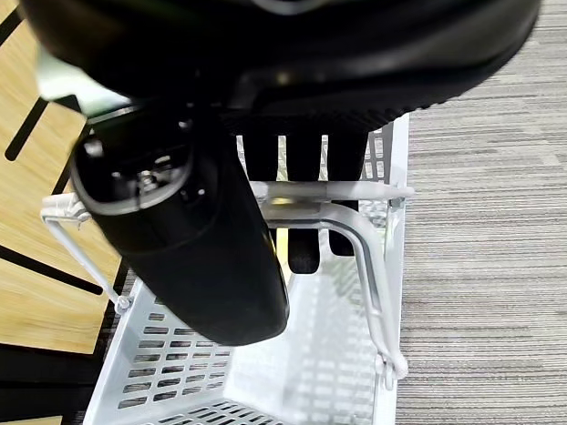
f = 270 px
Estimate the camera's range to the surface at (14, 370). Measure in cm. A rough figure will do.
37 cm.
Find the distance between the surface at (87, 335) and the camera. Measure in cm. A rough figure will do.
50 cm.
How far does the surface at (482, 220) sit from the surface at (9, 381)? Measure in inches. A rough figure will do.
36 in.
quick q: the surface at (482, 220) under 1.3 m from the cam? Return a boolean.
True
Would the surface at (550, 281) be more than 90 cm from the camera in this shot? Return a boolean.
False
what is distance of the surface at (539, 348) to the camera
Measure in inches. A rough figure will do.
20 in.
